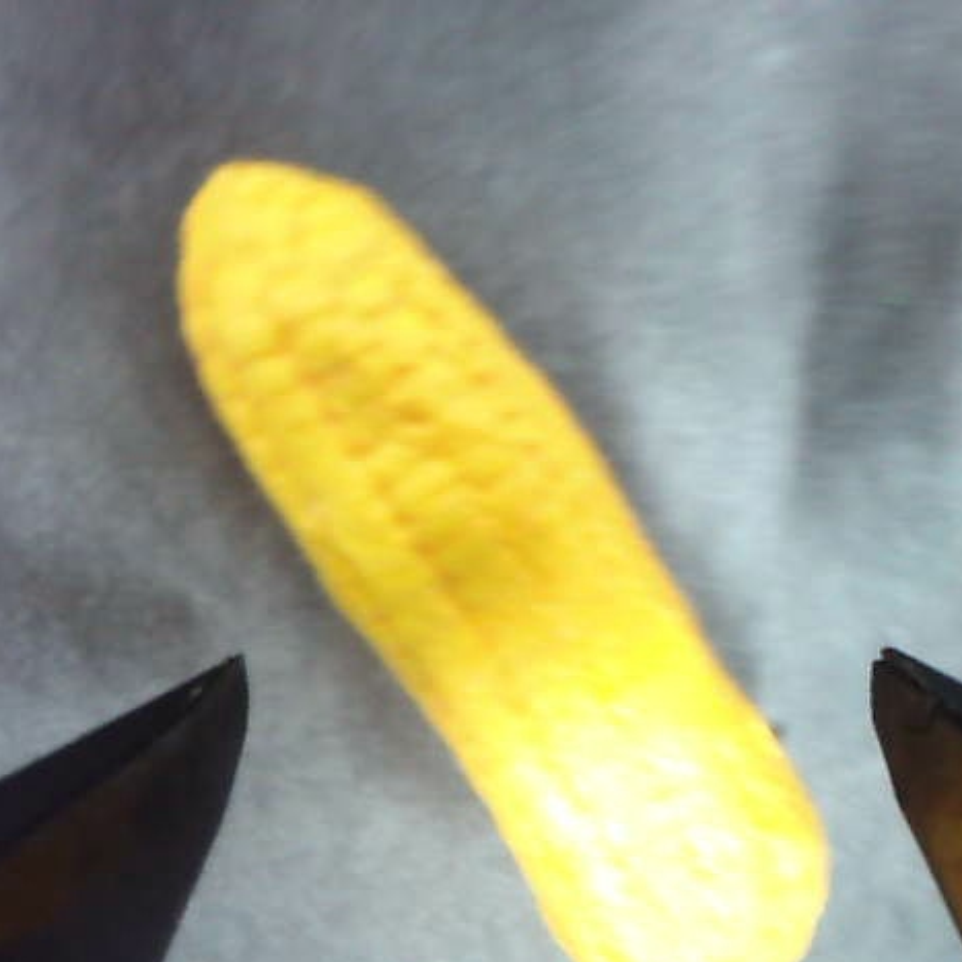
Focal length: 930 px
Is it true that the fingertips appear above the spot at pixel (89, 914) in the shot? Yes.
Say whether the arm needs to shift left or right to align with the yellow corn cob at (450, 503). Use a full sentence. For alignment with the yellow corn cob at (450, 503), the direction of travel is left.
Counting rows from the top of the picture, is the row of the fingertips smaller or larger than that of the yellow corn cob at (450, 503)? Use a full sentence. The row number is larger for the fingertips.
